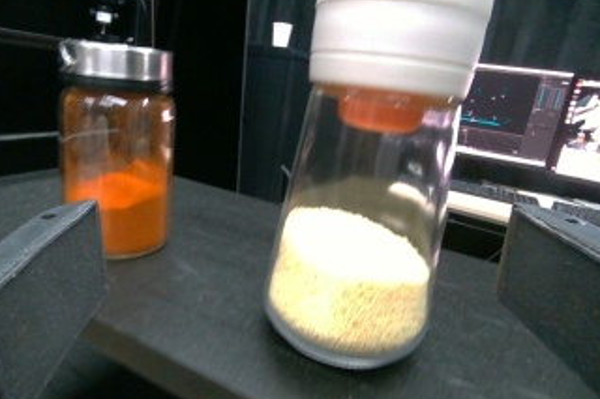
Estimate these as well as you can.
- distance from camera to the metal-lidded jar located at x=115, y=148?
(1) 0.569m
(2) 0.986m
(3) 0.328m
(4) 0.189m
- (4)
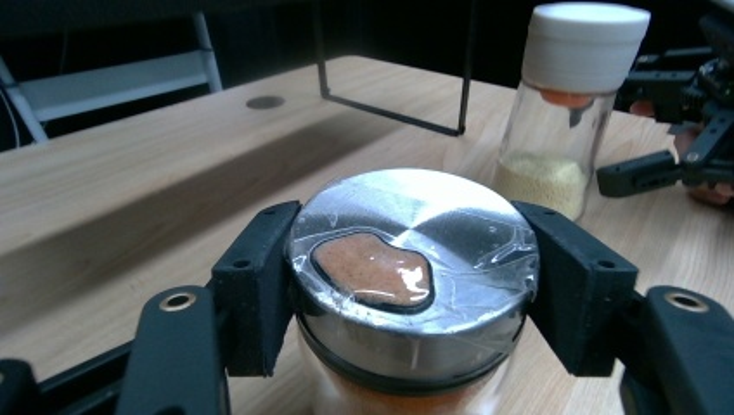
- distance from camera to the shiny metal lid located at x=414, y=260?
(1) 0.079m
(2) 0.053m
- (1)
